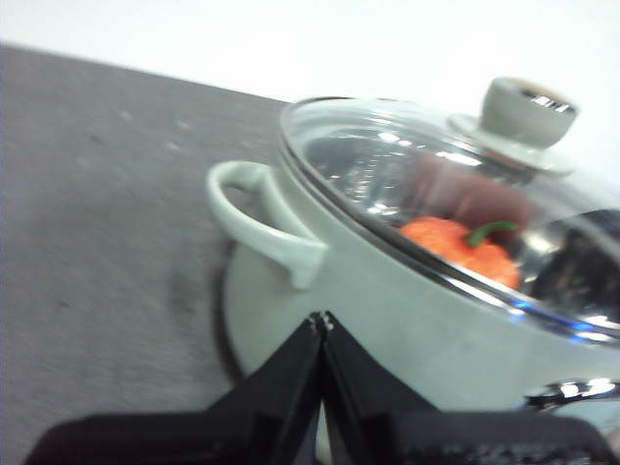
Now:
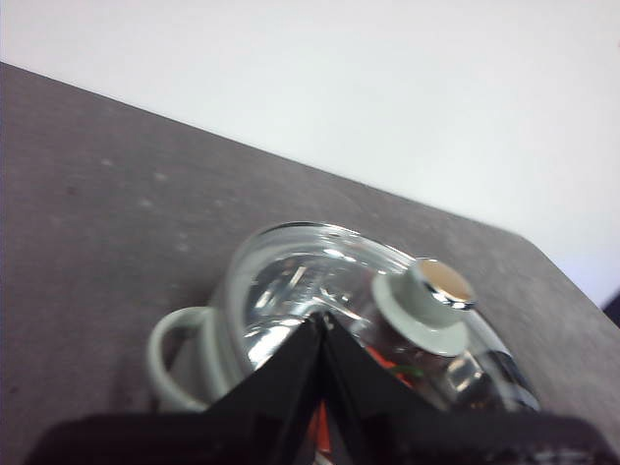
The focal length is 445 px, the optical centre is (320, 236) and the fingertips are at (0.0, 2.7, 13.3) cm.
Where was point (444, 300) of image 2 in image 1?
[546, 103]
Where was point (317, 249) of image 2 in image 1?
[367, 133]
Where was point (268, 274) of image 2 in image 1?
[319, 157]
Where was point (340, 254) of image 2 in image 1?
[394, 138]
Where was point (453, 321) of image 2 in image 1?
[555, 135]
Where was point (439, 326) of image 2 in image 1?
[539, 144]
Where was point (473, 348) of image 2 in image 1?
[571, 202]
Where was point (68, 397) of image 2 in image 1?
[124, 309]
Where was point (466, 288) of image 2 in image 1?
[566, 98]
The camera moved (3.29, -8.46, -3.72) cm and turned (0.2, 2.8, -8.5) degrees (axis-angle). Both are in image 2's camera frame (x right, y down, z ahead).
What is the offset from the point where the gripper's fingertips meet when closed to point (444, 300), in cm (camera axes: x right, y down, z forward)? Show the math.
Match in image 1: (546, 103)
Lens distortion: small
Corrected for the turn = (546, 103) rotated by (-0.2, -2.8, 8.5) degrees = (536, 140)
Shift in y = 140 − 300 = -160 px
Pixels from centre = 140 − 236 = -96 px
Depth = (focal length × move down − pixels from centre × move ahead) ÷ shift = (445 × (-8.46) − (-96) × (-3.72)) ÷ (-160) = (-3764.7 − 357.12) ÷ (-160) = -4121.82 ÷ (-160) = 25.8 cm
Right of the camera = (x − centre x) × depth ÷ focal length = (444 − 320) × 25.8 ÷ 445 = 7.2 cm
Down from the camera = (y − centre y) × depth ÷ focal length = (300 − 236) × 25.8 ÷ 445 = 3.7 cm
Offset = (right, down, depth) − fingertips = (7.2, 3.7, 25.8) − (0.0, 2.7, 13.3) = (7.2, 1.0, 12.5) cm
Between the fingers? no
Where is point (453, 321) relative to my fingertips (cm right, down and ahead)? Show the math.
Match in image 1: (555, 135)
Lens distortion: small
Corrected for the turn = (555, 135) rotated by (-0.2, -2.8, 8.5) degrees = (540, 172)
Shift in y = 172 − 321 = -149 px
Pixels from centre = 172 − 236 = -64 px
Depth = (focal length × move down − pixels from centre × move ahead) ÷ shift = (445 × (-8.46) − (-64) × (-3.72)) ÷ (-149) = (-3764.7 − 238.08) ÷ (-149) = -4002.78 ÷ (-149) = 26.9 cm
Right of the camera = (x − centre x) × depth ÷ focal length = (453 − 320) × 26.9 ÷ 445 = 8.0 cm
Down from the camera = (y − centre y) × depth ÷ focal length = (321 − 236) × 26.9 ÷ 445 = 5.1 cm
Offset = (right, down, depth) − fingertips = (8.0, 5.1, 26.9) − (0.0, 2.7, 13.3) = (8.0, 2.4, 13.6) cm
Between the fingers? no
